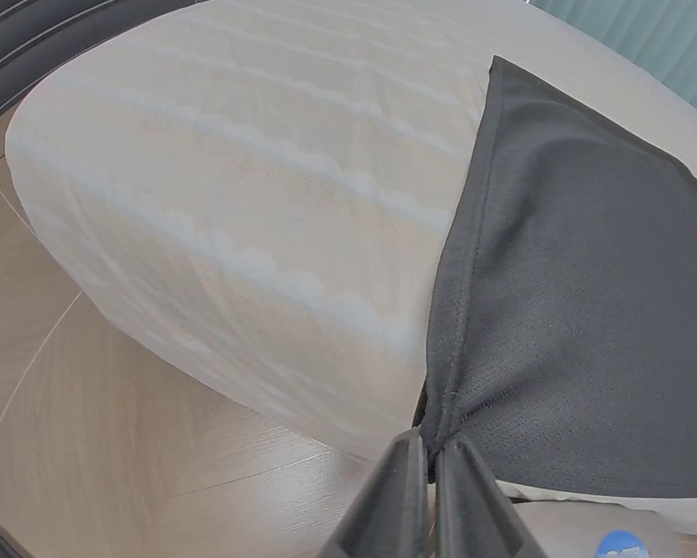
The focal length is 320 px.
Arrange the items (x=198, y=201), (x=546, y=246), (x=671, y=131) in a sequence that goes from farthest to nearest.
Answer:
(x=671, y=131), (x=198, y=201), (x=546, y=246)

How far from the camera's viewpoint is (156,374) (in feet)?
1.755

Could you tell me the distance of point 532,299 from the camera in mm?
144

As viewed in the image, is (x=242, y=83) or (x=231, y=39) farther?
(x=231, y=39)

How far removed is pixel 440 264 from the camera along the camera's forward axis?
164 mm

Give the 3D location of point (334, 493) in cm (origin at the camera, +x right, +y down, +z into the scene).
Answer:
(-3.9, 34.3, 46.7)

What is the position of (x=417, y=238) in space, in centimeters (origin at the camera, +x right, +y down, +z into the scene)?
(3.9, -2.3, 18.1)

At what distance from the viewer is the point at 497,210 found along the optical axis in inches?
6.75

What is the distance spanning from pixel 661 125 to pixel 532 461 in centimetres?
71.3

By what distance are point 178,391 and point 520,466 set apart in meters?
0.564

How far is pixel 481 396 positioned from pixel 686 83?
1945 mm

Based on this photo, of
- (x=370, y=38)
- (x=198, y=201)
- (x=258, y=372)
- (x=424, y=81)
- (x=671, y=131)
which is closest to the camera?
(x=198, y=201)

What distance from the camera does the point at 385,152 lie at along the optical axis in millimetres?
214

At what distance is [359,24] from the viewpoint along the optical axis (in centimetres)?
35.5

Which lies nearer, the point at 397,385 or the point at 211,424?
the point at 397,385

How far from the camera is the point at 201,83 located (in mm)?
242

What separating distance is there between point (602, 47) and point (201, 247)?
133.1cm

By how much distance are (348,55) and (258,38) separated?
0.104m

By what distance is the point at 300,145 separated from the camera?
209 millimetres

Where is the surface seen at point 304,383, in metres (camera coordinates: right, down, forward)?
(-0.030, 0.067, 0.205)

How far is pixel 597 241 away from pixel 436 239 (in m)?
0.105

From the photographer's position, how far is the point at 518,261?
15.6cm
